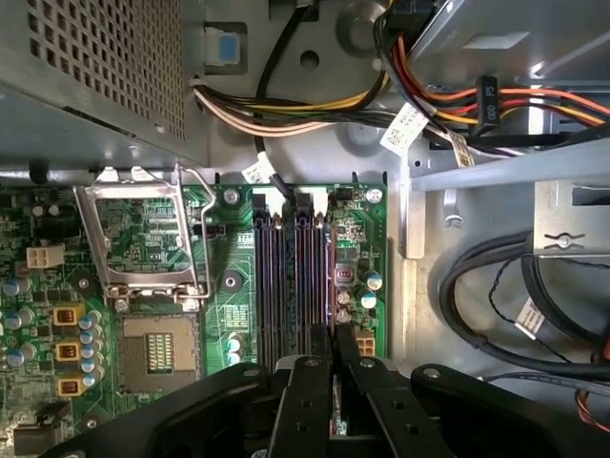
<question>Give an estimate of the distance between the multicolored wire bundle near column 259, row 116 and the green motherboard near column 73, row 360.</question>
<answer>0.155 m</answer>
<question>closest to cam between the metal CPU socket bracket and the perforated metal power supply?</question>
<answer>the perforated metal power supply</answer>
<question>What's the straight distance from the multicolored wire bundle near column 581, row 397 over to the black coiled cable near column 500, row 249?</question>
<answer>0.093 m</answer>
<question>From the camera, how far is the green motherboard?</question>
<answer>0.190 m</answer>
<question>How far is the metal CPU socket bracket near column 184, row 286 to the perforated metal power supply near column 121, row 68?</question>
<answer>0.113 m</answer>
